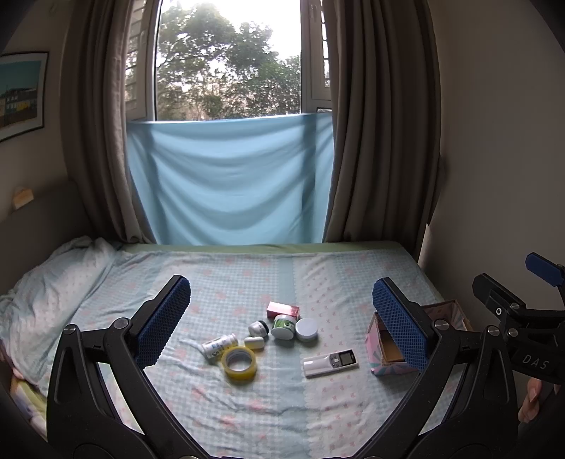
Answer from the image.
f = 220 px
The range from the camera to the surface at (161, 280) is 81.5cm.
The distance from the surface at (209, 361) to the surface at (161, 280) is 46.1cm.
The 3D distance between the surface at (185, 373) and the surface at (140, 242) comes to 91.2cm.
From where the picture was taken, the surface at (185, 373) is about 45.8cm away.
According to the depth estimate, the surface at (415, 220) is 101.1cm from the camera.
